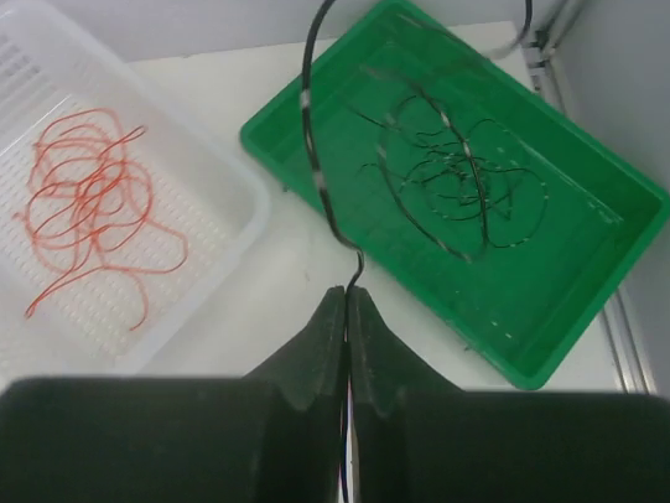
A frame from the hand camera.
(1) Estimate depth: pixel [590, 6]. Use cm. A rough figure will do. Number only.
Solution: 55
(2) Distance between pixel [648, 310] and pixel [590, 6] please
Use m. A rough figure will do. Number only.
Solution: 0.35
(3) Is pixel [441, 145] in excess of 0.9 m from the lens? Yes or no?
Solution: no
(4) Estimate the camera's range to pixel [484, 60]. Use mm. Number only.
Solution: 513
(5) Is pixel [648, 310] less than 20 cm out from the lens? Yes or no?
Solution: no
